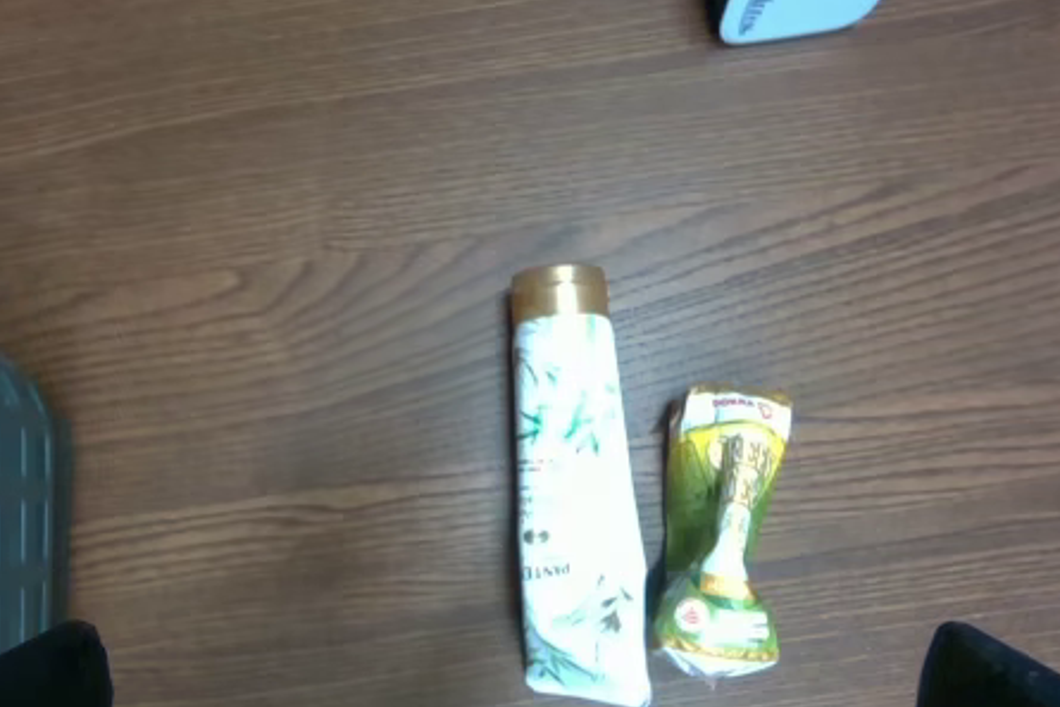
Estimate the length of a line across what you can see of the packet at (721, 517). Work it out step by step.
Actual size ≈ 13.4 cm
Edges: (713, 679), (729, 389)
Size in pixels = sqrt((729 - 713)^2 + (679 - 389)^2) = 290 px
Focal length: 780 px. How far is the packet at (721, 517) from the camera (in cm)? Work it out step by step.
Distance = focal length * actual size / size in pixels = 780 * 13.4 / 290 = 36.0 cm
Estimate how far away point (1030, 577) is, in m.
0.400
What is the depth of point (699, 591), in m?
0.336
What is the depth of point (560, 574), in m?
0.352
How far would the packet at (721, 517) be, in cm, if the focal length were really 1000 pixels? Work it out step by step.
Distance = focal length * actual size / size in pixels = 1000 * 13.4 / 290 = 46.2 cm
